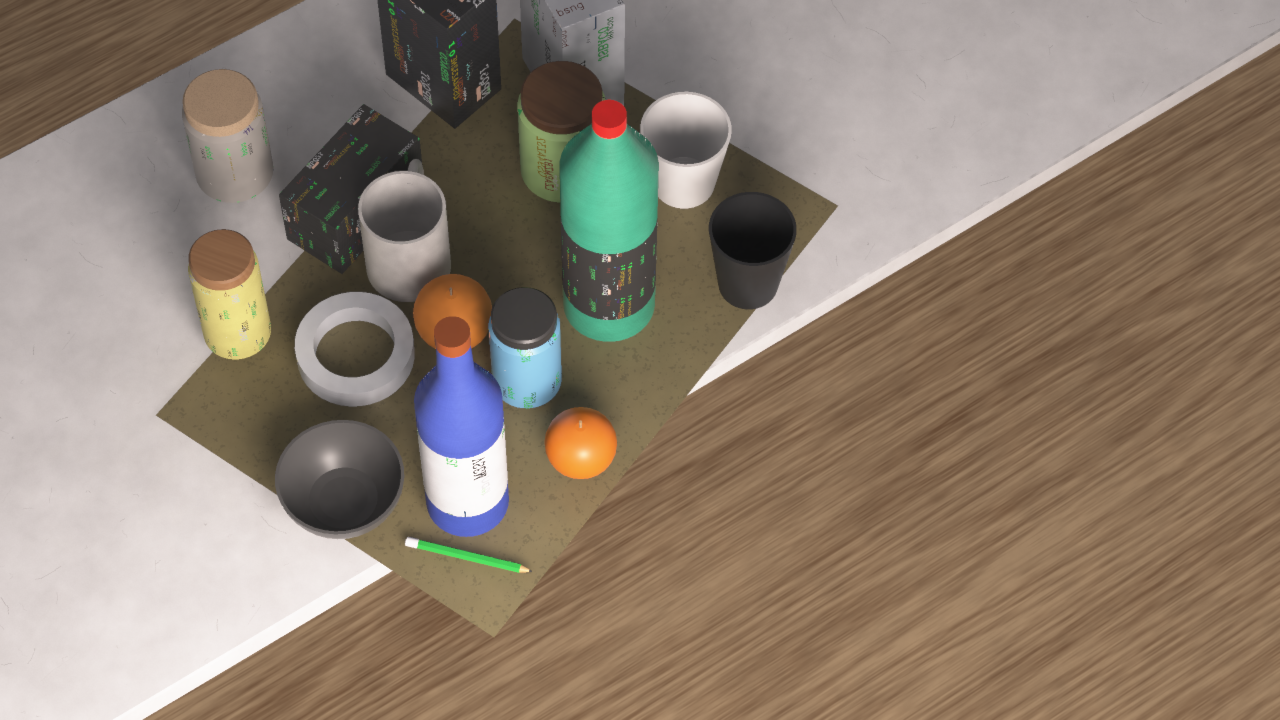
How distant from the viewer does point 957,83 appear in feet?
9.322

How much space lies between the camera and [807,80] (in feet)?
9.322

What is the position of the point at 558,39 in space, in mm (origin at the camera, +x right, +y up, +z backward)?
(-77, 304, -2690)

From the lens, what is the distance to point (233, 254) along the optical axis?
2568 millimetres

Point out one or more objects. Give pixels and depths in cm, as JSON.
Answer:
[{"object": "box", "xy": [577, 38], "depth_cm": 268.9}, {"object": "bowl", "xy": [339, 479], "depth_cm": 260.5}]

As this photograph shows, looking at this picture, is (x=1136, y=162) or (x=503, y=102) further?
(x=1136, y=162)

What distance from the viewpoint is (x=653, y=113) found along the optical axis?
271.8 centimetres

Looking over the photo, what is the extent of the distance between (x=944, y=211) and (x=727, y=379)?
102.0cm

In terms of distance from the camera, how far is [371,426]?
2.584m

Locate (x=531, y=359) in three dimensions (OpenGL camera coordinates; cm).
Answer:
(-9.8, 0.0, -256.5)

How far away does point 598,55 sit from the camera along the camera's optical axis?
2.729 metres

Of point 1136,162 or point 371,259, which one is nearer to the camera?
point 371,259

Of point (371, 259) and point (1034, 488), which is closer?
point (371, 259)

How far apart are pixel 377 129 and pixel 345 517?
0.384 metres

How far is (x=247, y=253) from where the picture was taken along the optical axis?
8.426ft

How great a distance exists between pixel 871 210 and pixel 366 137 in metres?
0.494

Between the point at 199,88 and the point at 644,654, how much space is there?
1157 millimetres

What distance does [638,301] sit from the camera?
264.1 centimetres
